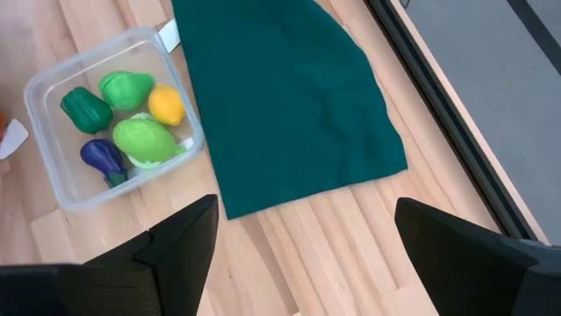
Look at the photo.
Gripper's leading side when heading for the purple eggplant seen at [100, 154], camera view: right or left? left
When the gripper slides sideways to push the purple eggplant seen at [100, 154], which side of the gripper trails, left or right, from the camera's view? right
